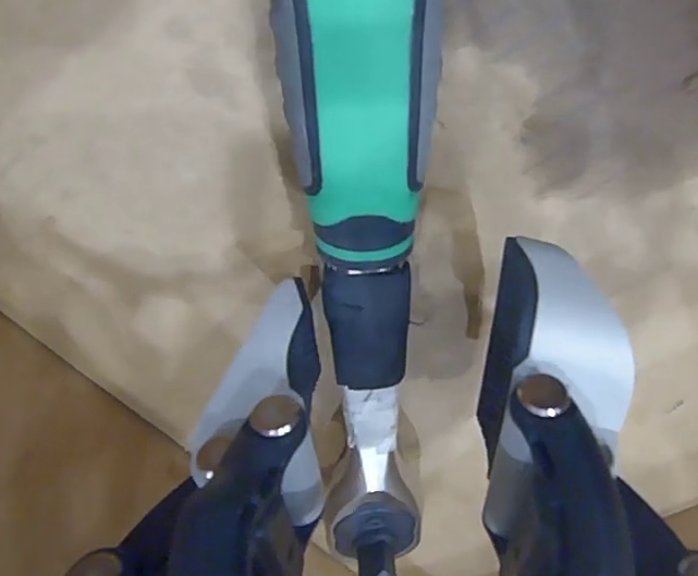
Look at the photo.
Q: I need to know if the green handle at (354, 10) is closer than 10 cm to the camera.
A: Yes
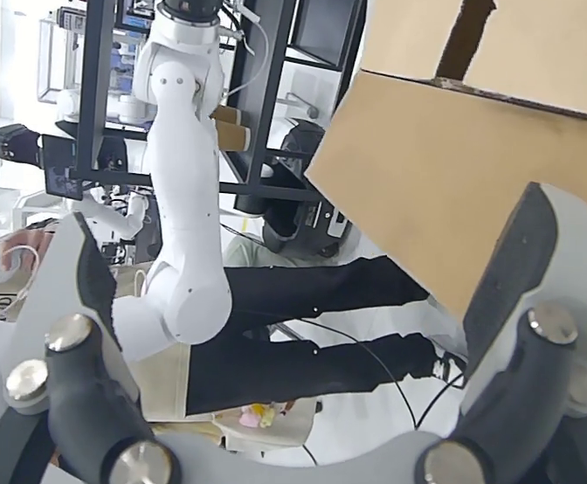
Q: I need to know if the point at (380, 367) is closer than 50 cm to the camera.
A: No
